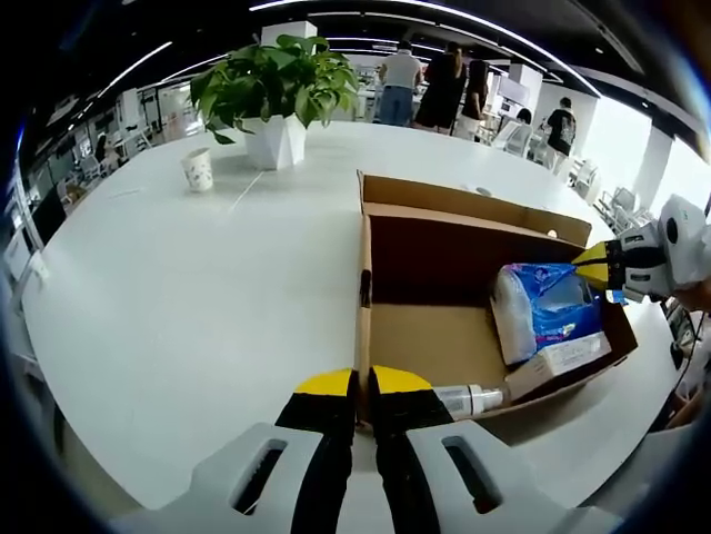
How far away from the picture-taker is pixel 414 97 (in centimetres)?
226.5

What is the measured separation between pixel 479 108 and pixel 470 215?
286.1cm

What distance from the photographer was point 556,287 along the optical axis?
7.00 inches

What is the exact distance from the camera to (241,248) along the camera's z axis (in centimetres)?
29.0

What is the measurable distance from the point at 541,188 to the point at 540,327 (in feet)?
2.264

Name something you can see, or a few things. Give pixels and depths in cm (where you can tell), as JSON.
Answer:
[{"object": "white table", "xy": [200, 289], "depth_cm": 23.6}, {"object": "potted plant", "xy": [272, 83], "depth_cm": 30.1}, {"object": "long white carton", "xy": [564, 358]}, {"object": "paper cup", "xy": [197, 169], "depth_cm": 35.9}, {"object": "blue soft tissue pack", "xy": [544, 309], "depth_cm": 17.3}, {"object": "open cardboard shoe box", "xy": [432, 261], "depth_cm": 21.6}]

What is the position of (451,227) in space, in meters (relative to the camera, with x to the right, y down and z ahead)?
(0.076, -0.032, 0.190)

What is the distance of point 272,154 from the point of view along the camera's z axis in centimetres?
43.5

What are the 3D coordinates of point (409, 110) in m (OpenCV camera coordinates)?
(0.541, -1.811, 2.298)

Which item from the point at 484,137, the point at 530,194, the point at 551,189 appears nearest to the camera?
the point at 530,194

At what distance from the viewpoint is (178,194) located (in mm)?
410

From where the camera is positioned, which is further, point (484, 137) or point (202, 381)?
point (484, 137)

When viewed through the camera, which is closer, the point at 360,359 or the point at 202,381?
the point at 360,359

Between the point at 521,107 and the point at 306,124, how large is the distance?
4.183 metres

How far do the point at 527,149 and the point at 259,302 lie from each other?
3.816m

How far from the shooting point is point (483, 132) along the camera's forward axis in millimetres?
2730

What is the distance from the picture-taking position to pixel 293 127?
414mm

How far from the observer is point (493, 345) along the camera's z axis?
0.204 meters
